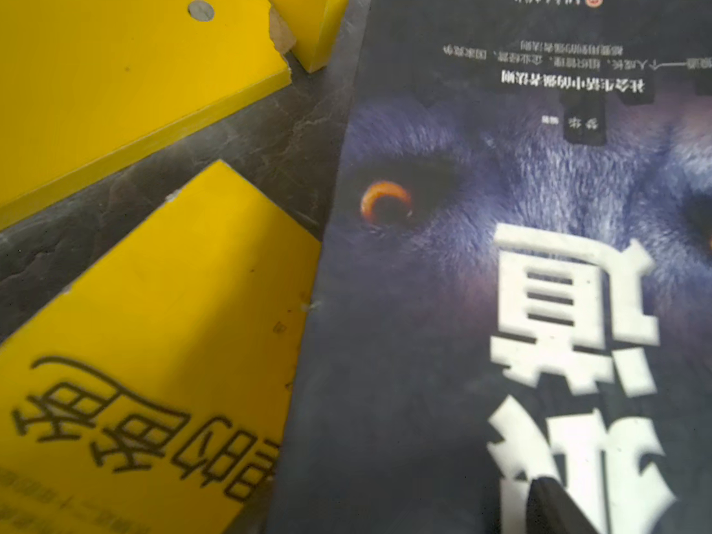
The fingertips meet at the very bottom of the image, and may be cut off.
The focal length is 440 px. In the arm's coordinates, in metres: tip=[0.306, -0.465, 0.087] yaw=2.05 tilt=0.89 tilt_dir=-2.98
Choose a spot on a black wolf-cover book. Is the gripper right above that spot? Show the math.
Black wolf-cover book: at (579, 312)
Where the gripper would land: (393, 512)
Gap right in the image ≈ 0.037 m
Gap up in the image ≈ 0.039 m
Image right, in the arm's axes = (cos(yaw), sin(yaw)) = (cos(2.05), sin(2.05)) = (-0.461, 0.887)
Image up, in the arm's axes = (-sin(yaw), cos(yaw)) = (-0.887, -0.461)
Move = gap right × image right + gap up × image up = 0.037 × (-0.461, 0.887) + 0.039 × (-0.887, -0.461) = (-0.052, 0.015) m
New position = tip + move = (0.306, -0.465) + (-0.052, 0.015) = (0.254, -0.450) m
Length of the move = √((-0.052)² + 0.015²) = 0.054 m
Lined up (within 0.02 m)? 0.054 ≥ 0.02, so no
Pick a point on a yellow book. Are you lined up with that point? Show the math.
Yellow book: at (48, 501)
Where the gripper would land: (393, 512)
Gap right in the image ≈ -0.068 m
Gap up in the image ≈ 0.004 m
Image right, in the arm's axes = (cos(yaw), sin(yaw)) = (cos(2.05), sin(2.05)) = (-0.461, 0.887)
Image up, in the arm's axes = (-sin(yaw), cos(yaw)) = (-0.887, -0.461)
Move = gap right × image right + gap up × image up = -0.068 × (-0.461, 0.887) + 0.004 × (-0.887, -0.461) = (0.028, -0.062) m
New position = tip + move = (0.306, -0.465) + (0.028, -0.062) = (0.334, -0.527) m
Length of the move = √(0.028² + (-0.062)²) = 0.068 m
Lined up (within 0.02 m)? 0.068 ≥ 0.02, so no
